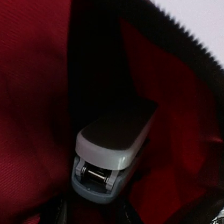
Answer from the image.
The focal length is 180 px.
Which horizontal and vertical shift centers the end effector on the grey stapler located at (109,153)?
[a] right 0.3 inches, down 1.4 inches [b] right 0.3 inches, up 1.4 inches
[b]
